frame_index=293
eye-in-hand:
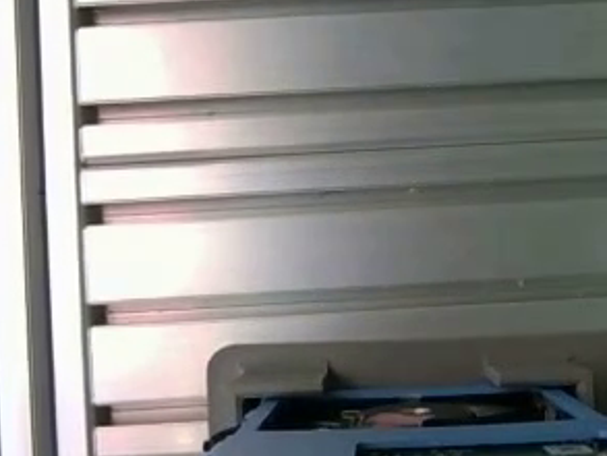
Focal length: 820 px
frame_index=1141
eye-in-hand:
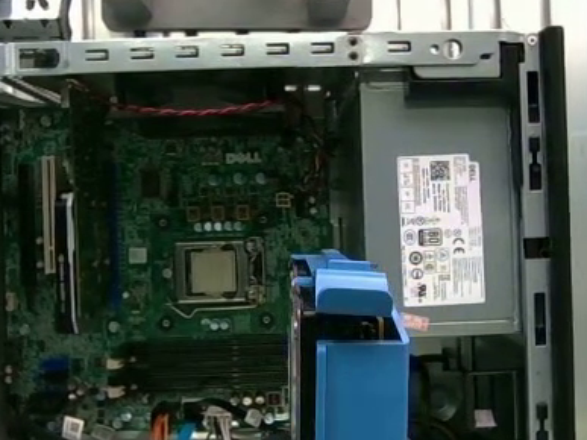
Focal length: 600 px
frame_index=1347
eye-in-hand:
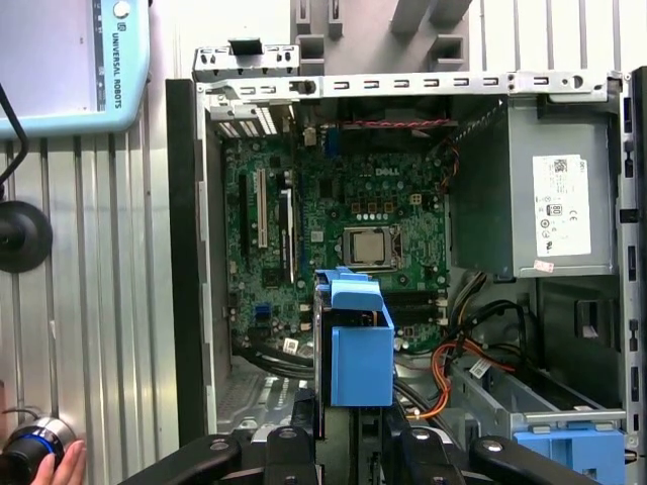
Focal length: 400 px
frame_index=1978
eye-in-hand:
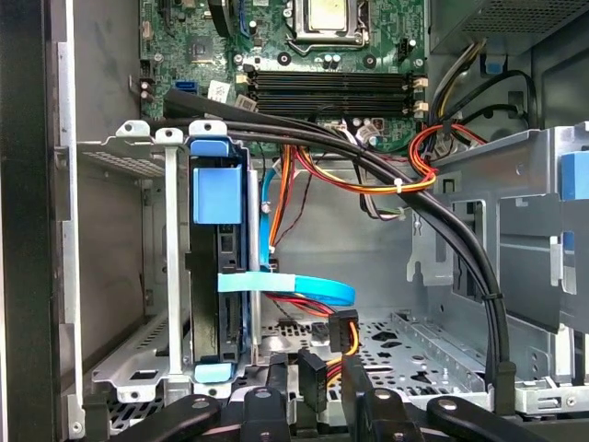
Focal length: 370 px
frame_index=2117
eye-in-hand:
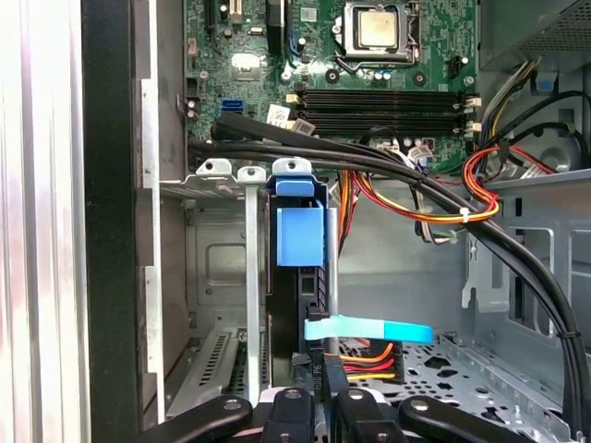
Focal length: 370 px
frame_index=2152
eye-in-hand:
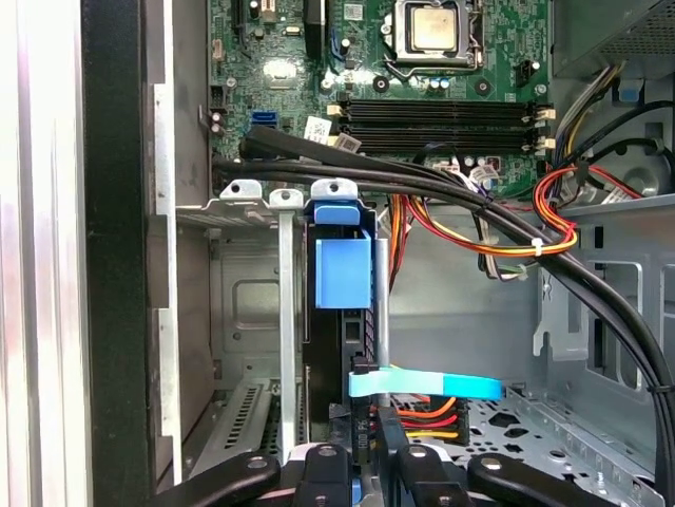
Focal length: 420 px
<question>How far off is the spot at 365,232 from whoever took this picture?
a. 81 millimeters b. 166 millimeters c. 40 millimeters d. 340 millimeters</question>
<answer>b</answer>
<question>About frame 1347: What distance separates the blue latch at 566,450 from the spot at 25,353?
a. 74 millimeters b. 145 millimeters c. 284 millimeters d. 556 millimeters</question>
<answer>d</answer>
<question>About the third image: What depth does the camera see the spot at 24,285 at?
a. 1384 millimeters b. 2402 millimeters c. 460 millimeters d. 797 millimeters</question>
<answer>c</answer>
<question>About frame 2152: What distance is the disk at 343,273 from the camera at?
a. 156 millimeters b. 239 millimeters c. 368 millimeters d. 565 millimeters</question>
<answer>a</answer>
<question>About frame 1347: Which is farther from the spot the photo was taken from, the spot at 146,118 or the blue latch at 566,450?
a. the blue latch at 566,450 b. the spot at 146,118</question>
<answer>b</answer>
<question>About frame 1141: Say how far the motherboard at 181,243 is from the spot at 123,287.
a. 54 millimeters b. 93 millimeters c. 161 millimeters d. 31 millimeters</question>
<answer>a</answer>
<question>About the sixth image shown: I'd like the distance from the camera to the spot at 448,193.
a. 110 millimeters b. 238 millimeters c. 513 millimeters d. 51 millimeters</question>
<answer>b</answer>
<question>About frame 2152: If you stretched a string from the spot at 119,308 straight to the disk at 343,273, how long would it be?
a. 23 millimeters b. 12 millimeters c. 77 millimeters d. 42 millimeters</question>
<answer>c</answer>
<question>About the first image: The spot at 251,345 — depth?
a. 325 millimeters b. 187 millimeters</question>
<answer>a</answer>
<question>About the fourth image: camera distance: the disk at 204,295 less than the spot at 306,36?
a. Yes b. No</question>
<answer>a</answer>
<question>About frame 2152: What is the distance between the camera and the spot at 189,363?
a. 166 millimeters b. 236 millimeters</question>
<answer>b</answer>
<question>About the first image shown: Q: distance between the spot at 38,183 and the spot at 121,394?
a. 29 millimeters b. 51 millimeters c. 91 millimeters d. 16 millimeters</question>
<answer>c</answer>
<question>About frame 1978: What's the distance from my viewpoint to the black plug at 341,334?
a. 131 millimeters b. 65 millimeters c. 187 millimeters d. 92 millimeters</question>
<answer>c</answer>
